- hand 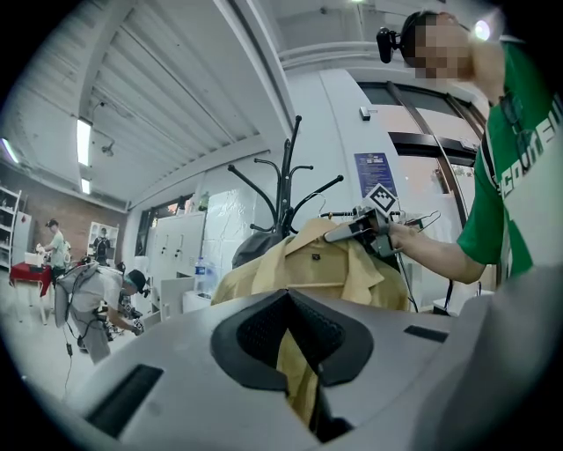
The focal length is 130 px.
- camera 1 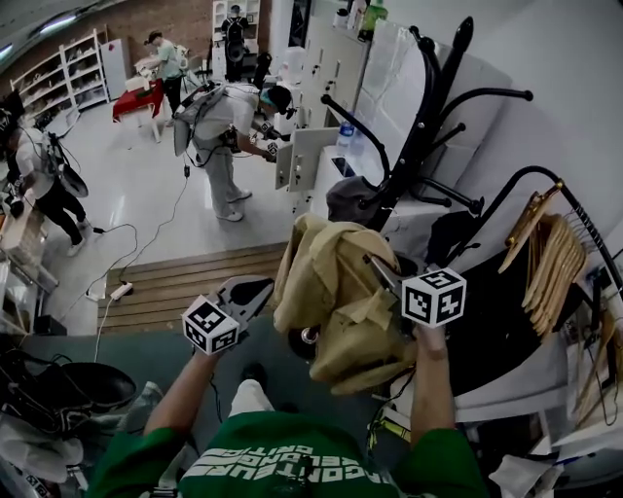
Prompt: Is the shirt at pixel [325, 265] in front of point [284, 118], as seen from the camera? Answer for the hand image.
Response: yes

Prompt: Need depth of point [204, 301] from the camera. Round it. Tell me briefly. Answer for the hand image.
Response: 23 inches, roughly.

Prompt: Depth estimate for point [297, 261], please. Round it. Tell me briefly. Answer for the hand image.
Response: About 11 inches from the camera.

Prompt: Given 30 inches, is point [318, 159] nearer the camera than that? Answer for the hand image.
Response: no

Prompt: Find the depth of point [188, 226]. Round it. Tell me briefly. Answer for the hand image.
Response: That's 36 inches.

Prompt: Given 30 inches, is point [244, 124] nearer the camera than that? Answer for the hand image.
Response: no

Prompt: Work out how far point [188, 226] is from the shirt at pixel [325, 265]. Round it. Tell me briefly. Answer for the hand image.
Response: It's about 41 inches.

